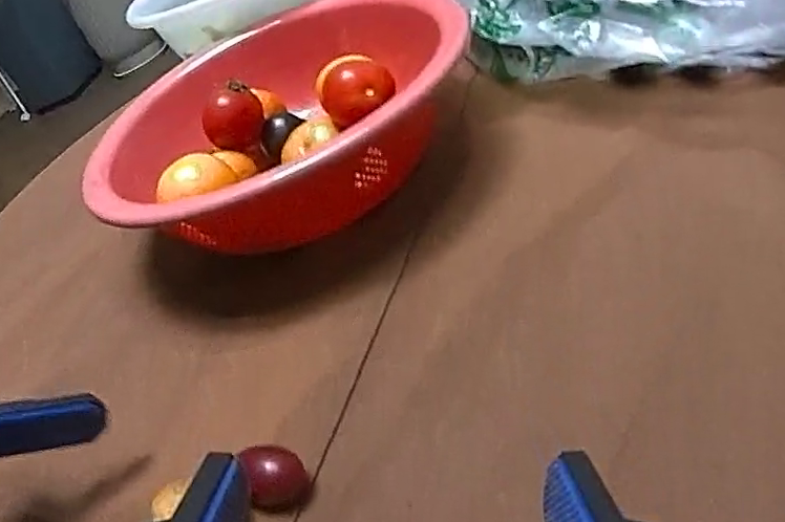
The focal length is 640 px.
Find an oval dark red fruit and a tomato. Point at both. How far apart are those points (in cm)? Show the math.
Oval dark red fruit: pixel (277, 480), depth ~ 18.2 cm
Tomato: pixel (353, 87), depth ~ 26.3 cm
Gap in the image plane ~ 14.5 cm
Depth gap = 26.3 - 18.2 = 8.1 cm
Straight-line distance = sqrt(gap in the image plane**2 + depth gap**2) = sqrt(14.5**2 + 8.1**2) = 16.6 cm
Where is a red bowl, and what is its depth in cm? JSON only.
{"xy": [411, 30], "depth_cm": 30.4}
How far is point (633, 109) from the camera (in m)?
0.274
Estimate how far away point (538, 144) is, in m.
0.276
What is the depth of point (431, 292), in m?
0.234
